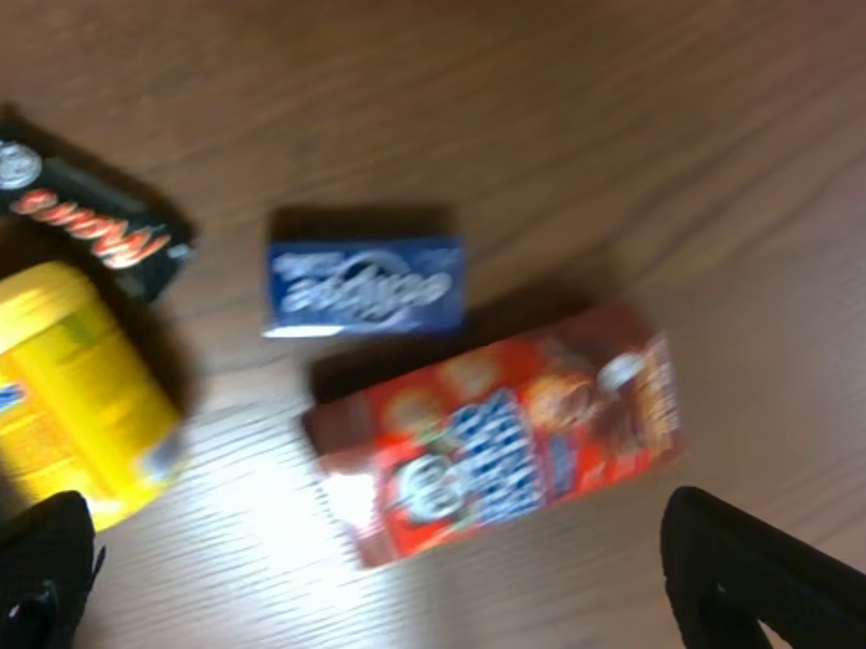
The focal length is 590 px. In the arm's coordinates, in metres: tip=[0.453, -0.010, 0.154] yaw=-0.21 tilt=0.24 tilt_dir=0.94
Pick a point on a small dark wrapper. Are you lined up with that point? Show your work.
Small dark wrapper: pixel (18, 181)
Going straight down, the gripper lands at: (334, 336)
Error right in the picture ≈ -0.115 m
Error up in the picture ≈ 0.060 m
Picture right, in the arm's axes = (cos(yaw), sin(yaw)) = (cos(-0.21), sin(-0.21)) = (0.978, -0.208)
Picture up, in the arm's axes = (-sin(yaw), cos(yaw)) = (0.208, 0.978)
Move = error right × picture right + error up × picture up = -0.115 × (0.978, -0.208) + 0.060 × (0.208, 0.978) = (-0.100, 0.083) m
Goal = tip + move = (0.453, -0.010) + (-0.100, 0.083) = (0.353, 0.073) m
Distance to move = √((-0.100)² + 0.083²) = 0.130 m
Lined up (within 0.02 m)? 0.130 ≥ 0.02, so no
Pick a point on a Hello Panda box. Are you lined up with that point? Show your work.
Hello Panda box: pixel (531, 420)
Going straight down, the gripper lands at: (334, 336)
Error right in the picture ≈ 0.076 m
Error up in the picture ≈ -0.031 m
Picture right, in the arm's axes = (cos(yaw), sin(yaw)) = (cos(-0.21), sin(-0.21)) = (0.978, -0.208)
Picture up, in the arm's axes = (-sin(yaw), cos(yaw)) = (0.208, 0.978)
Move = error right × picture right + error up × picture up = 0.076 × (0.978, -0.208) + (-0.031) × (0.208, 0.978) = (0.068, -0.046) m
Goal = tip + move = (0.453, -0.010) + (0.068, -0.046) = (0.521, -0.056) m
Distance to move = √(0.068² + (-0.046)²) = 0.082 m
Lined up (within 0.02 m)? 0.082 ≥ 0.02, so no
